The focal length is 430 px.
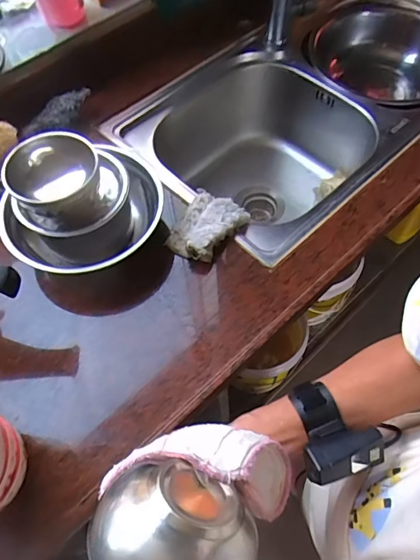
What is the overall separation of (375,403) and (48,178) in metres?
0.488

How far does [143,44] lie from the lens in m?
0.896

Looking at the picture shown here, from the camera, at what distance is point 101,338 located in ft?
1.981

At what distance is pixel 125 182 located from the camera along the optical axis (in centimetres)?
61.3

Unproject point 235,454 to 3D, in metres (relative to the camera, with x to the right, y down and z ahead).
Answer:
(0.021, 0.145, 0.345)

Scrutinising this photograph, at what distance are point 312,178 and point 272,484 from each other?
0.781 metres

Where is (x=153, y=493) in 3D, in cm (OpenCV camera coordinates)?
(-4.5, 17.0, 33.3)

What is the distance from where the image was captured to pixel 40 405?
1.759 feet

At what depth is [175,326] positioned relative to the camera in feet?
1.942

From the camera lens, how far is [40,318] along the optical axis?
61.6cm

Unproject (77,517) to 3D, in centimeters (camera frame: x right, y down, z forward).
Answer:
(-15.2, 27.3, 48.1)

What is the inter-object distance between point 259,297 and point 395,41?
791 mm

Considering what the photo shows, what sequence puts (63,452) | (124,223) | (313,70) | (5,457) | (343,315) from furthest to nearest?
(343,315)
(313,70)
(124,223)
(63,452)
(5,457)

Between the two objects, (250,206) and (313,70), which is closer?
(313,70)

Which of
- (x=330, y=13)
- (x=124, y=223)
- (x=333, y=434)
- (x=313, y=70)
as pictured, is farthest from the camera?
(x=330, y=13)

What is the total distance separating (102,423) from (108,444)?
1.12 inches

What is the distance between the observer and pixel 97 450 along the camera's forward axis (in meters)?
0.504

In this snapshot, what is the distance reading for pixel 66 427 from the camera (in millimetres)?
523

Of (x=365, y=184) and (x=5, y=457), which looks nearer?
(x=5, y=457)

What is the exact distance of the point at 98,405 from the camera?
54.3 cm

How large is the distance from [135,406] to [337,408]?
0.263m

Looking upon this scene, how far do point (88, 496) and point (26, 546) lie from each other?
0.295 ft

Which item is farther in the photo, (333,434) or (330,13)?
(330,13)
